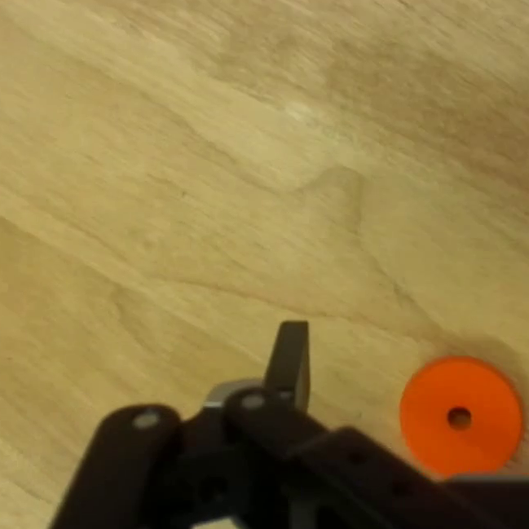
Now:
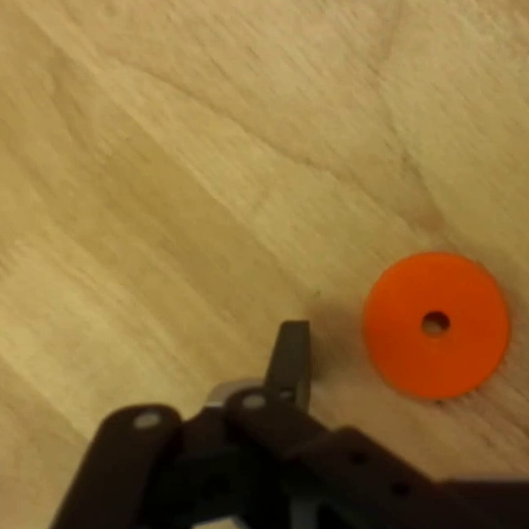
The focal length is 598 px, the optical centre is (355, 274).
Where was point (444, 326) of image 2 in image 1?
[468, 416]
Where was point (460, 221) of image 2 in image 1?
[455, 327]
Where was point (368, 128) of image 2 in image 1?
[362, 276]
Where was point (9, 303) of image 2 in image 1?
hidden
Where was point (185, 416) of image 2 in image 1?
on the gripper
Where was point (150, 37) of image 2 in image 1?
[180, 255]
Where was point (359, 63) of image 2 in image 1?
[341, 229]
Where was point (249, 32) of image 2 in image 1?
[253, 230]
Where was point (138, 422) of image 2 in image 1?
on the gripper
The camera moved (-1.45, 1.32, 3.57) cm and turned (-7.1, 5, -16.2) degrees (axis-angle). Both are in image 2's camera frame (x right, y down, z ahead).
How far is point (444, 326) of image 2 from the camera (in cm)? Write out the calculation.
Match in image 1: (468, 416)
Lens distortion: small
Corrected for the turn = (468, 416) rotated by (7.1, -5, 16.2) degrees = (381, 357)
Shift in x = 381 - 444 = -63 px
Pixels from centre = 381 - 355 = 26 px
Depth = (focal length * move right - pixels from centre * move ahead) / shift = (598 * (-1.45) - 26 * 3.57) / (-63) = (-867.1 - 92.82) / (-63) = -959.92 / (-63) = 15.2 cm
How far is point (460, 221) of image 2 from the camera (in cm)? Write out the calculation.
Match in image 1: (455, 327)
Lens distortion: small
Corrected for the turn = (455, 327) rotated by (7.1, -5, 16.2) degrees = (394, 272)
Shift in x = 394 - 460 = -66 px
Pixels from centre = 394 - 355 = 39 px
Depth = (focal length * move right - pixels from centre * move ahead) / shift = (598 * (-1.45) - 39 * 3.57) / (-66) = (-867.1 - 139.23) / (-66) = -1006.33 / (-66) = 15.2 cm
